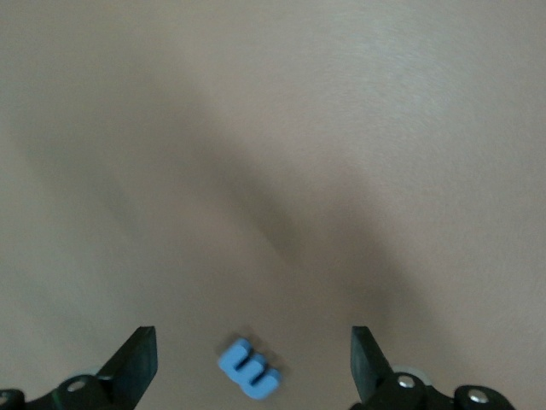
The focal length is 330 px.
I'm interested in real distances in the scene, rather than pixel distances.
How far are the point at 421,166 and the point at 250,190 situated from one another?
9.6 cm

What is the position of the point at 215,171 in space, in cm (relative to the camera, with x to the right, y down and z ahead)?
(-3.6, -2.3, 19.9)

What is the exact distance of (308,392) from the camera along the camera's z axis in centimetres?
21.3

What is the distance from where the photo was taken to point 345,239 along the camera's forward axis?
0.191m

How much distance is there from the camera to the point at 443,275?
0.602 feet

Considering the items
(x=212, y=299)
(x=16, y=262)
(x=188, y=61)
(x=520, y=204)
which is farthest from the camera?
(x=16, y=262)

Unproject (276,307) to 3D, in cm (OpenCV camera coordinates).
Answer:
(0.1, 6.2, 20.7)

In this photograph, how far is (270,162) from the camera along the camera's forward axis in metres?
0.192

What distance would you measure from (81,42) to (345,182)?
0.598 feet

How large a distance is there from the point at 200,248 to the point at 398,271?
0.121 m

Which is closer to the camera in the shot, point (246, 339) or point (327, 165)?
point (327, 165)

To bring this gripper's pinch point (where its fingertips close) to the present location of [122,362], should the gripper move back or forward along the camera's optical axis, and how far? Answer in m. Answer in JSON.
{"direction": "back", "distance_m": 0.046}

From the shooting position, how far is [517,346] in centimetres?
18.2

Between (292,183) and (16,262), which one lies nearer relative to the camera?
(292,183)

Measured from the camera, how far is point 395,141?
0.578ft

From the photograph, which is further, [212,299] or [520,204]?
[212,299]

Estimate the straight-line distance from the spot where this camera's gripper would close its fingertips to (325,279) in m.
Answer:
0.056

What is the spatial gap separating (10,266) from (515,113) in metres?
0.338

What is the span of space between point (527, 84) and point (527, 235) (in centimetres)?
7.6

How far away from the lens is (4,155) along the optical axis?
227mm

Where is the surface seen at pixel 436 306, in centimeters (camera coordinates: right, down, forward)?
(9.2, 5.5, 18.7)

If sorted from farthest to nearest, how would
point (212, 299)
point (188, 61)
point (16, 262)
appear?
point (16, 262) → point (212, 299) → point (188, 61)

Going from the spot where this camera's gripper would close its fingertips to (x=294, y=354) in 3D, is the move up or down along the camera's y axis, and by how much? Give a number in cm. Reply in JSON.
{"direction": "down", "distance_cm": 3.0}

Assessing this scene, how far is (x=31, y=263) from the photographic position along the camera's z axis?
0.783 feet

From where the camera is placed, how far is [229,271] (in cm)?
20.9

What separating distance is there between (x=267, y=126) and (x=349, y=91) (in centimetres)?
4.8

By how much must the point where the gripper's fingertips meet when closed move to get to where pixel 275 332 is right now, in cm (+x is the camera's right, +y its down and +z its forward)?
(1.1, 1.7, 4.6)
